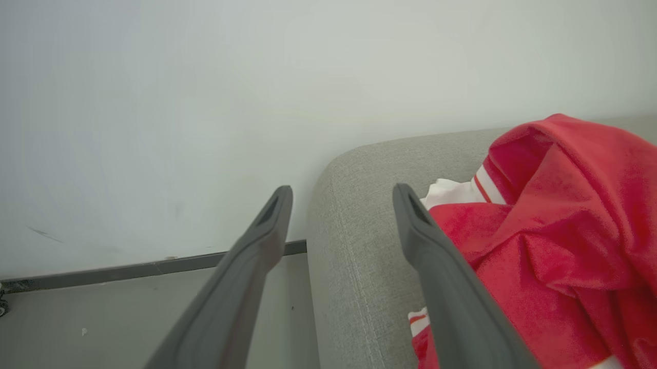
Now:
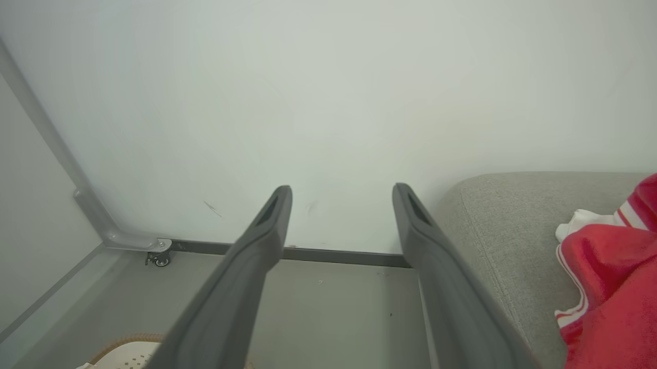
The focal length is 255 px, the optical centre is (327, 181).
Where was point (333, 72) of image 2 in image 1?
[147, 30]
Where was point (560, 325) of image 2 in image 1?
[413, 332]
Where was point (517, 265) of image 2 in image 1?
[375, 257]
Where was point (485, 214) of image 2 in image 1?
[350, 196]
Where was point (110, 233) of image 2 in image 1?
out of view
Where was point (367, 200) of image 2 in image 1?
[244, 191]
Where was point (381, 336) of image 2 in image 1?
[283, 336]
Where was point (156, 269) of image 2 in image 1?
out of view
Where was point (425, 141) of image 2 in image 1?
[291, 116]
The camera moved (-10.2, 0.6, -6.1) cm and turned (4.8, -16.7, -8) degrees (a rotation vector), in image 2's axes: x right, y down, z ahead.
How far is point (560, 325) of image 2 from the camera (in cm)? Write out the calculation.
In image 1: (413, 332)
Lens distortion: too large to triangulate
Depth by eye ≈ 19.4 cm
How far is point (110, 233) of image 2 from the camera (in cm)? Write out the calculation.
In image 1: out of view, so can't triangulate
Depth by eye ≈ 68.4 cm
